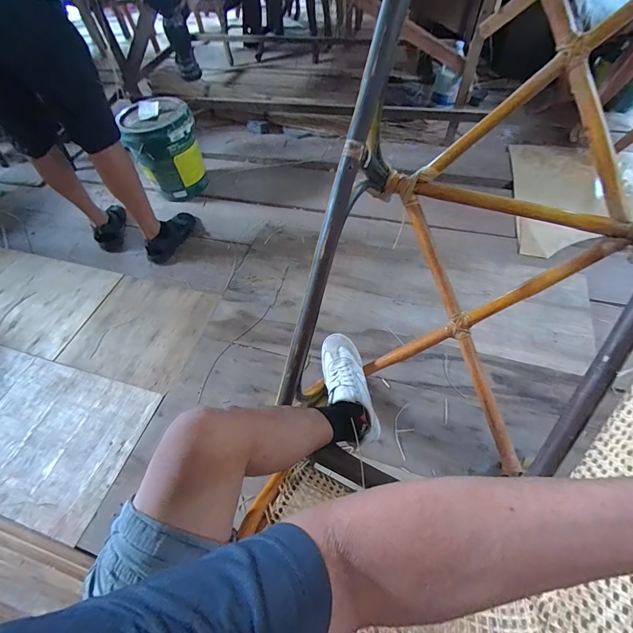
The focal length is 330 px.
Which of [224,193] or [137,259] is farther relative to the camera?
[224,193]

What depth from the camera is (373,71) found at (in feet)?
1.562

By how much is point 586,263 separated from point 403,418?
55.1 centimetres

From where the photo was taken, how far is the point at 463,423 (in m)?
0.904

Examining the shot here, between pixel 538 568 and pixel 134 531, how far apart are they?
401 millimetres

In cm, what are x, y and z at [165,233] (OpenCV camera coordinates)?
(-61.5, -33.8, 133.8)

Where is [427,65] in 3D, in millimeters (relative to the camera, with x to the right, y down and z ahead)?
(749, -1699, 2215)

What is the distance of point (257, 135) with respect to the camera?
183.8cm

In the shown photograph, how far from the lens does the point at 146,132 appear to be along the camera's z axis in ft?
4.317

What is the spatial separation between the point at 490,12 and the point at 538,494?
5.726 ft

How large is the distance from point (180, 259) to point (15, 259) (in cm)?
65.7

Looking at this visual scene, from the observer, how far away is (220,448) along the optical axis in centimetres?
44.0

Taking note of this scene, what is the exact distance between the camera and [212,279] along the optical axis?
1.235 metres

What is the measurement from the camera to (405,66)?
2.245 meters

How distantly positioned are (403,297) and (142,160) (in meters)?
1.253

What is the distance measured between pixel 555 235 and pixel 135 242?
1633mm

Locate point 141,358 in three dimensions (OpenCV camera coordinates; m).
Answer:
(-0.570, 0.136, 1.065)

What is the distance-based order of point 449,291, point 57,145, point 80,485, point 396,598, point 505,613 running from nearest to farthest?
point 396,598 < point 505,613 < point 449,291 < point 80,485 < point 57,145

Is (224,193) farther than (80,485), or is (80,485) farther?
(224,193)

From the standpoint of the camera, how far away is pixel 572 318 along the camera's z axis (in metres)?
1.036

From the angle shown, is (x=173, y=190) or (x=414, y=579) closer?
(x=414, y=579)

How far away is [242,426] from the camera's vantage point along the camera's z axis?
18.97 inches

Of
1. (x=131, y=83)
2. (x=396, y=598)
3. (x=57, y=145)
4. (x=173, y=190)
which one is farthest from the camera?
(x=131, y=83)
